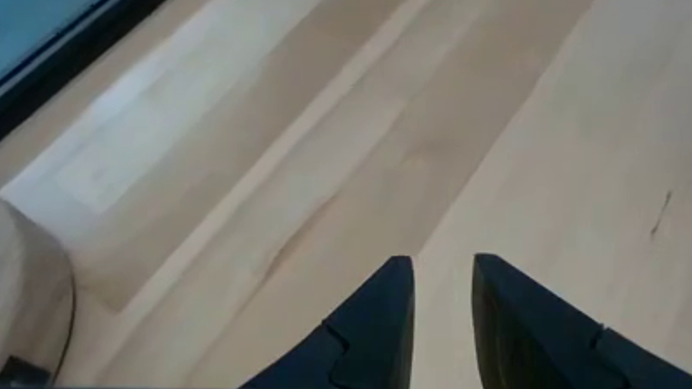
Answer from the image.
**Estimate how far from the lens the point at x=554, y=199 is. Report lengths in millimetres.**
226

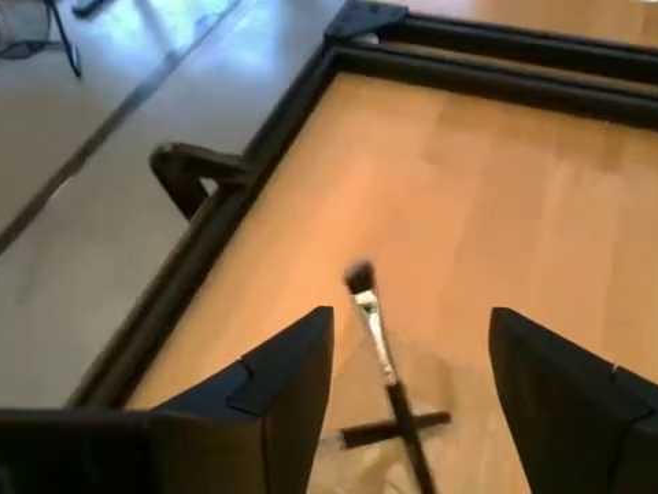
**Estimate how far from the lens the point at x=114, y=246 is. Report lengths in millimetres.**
1380

